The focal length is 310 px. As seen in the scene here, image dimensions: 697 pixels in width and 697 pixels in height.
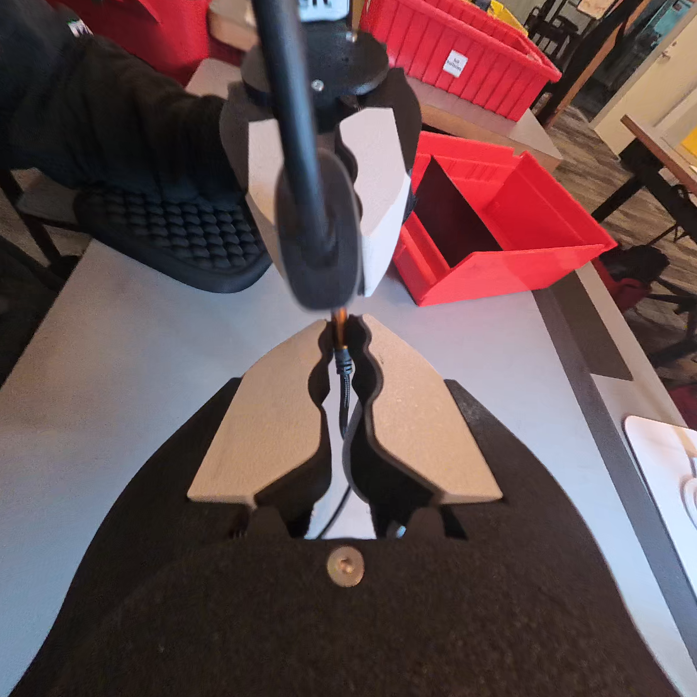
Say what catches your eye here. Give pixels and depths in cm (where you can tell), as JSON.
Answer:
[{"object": "red bin", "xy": [504, 233]}, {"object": "orange USB plug", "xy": [339, 329], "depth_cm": 13.1}, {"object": "black braided cable", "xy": [343, 394]}]

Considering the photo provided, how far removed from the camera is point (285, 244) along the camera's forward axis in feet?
0.296

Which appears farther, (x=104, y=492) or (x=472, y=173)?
(x=472, y=173)

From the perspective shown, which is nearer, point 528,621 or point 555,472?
point 528,621

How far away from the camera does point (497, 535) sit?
0.057 m

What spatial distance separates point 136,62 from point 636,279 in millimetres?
2337

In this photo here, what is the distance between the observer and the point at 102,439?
216mm

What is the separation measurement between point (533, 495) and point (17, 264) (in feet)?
1.277

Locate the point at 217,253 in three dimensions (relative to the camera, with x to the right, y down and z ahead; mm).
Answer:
(-129, -94, 306)

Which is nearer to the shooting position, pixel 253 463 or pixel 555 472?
pixel 253 463

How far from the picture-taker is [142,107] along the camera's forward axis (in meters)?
0.254

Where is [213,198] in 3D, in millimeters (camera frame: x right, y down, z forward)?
(-132, -146, 301)

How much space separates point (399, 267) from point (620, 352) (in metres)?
0.386

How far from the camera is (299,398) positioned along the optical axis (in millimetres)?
88

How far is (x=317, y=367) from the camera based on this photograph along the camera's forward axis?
101mm

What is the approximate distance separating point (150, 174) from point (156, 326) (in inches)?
5.65

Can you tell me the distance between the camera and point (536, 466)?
0.229 feet

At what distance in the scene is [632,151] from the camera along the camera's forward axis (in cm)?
166.3
